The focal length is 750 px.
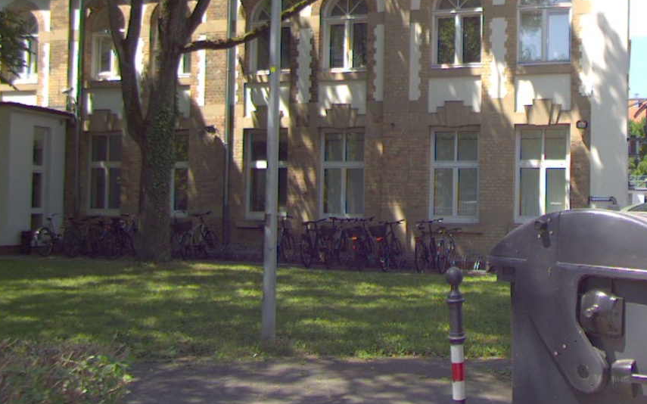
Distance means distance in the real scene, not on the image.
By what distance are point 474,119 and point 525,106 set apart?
4.20ft

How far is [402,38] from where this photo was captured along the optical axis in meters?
18.1

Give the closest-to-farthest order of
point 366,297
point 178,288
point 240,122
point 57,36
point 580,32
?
1. point 366,297
2. point 178,288
3. point 580,32
4. point 240,122
5. point 57,36

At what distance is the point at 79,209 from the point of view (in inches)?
855

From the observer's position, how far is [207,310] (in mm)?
8215

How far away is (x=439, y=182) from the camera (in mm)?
18574

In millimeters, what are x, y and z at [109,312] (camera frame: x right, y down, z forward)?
(-2177, 1094, 8011)

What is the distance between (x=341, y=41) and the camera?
62.6 feet

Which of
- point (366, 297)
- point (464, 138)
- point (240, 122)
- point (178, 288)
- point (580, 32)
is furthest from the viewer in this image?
point (240, 122)

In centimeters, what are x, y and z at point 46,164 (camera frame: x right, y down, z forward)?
(-751, -99, 2140)

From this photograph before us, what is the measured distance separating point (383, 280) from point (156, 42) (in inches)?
242

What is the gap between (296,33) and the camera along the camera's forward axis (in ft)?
63.1

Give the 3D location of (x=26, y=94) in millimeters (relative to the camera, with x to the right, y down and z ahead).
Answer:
(-8466, -2974, 22486)

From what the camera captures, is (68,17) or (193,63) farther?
(68,17)

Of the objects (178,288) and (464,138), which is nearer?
(178,288)

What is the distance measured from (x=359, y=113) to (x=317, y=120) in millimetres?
1143

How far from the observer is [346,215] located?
18491mm

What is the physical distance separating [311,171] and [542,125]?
19.3 ft

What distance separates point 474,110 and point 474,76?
2.57ft

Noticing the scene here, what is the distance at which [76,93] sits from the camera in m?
21.8

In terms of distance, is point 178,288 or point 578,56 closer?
point 178,288

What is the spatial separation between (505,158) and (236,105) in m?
7.21

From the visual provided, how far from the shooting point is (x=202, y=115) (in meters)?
20.2
